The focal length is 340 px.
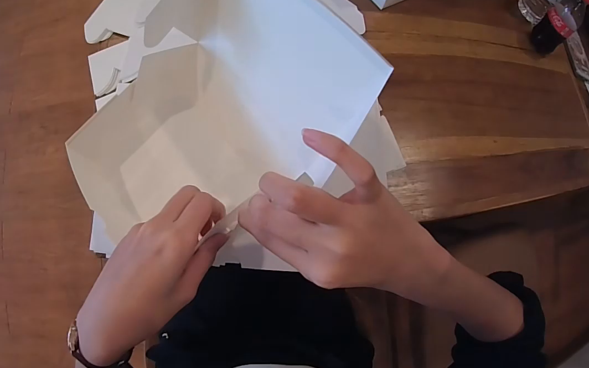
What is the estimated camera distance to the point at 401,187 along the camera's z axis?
364 millimetres

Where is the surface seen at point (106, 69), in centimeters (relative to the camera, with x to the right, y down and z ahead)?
(-21.7, -13.7, 34.2)

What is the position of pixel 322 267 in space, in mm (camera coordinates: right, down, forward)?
(17, 49, 196)

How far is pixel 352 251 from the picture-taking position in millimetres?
193

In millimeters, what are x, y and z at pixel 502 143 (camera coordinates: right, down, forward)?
(283, -50, 395)

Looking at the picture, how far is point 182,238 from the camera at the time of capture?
0.212m

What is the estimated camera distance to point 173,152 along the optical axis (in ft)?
1.073

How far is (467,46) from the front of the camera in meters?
0.429

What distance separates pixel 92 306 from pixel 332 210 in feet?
0.561

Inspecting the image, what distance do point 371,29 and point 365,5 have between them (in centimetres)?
4.3

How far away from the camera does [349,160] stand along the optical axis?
17.3cm

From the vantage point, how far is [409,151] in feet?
1.231

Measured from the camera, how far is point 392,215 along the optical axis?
203 mm

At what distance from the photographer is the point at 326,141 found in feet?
0.571

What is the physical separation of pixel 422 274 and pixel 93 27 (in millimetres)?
457
